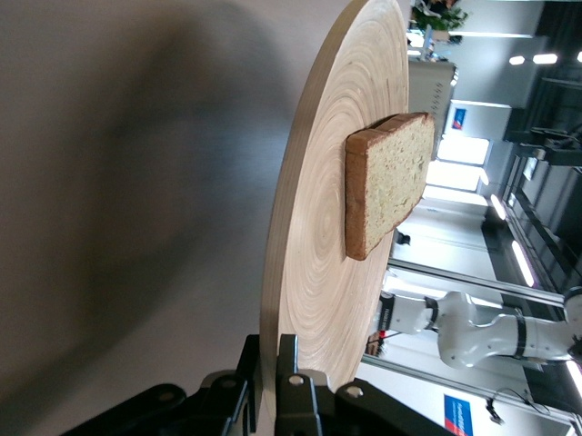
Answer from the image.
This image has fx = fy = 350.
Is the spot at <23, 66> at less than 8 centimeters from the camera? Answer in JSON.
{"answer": false}
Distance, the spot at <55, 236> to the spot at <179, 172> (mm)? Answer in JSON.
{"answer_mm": 73}
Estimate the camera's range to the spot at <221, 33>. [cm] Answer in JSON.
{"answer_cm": 19.7}
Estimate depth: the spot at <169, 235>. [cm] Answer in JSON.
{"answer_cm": 18.8}
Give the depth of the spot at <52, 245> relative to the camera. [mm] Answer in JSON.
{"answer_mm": 124}
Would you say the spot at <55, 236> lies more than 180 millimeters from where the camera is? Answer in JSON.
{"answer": false}
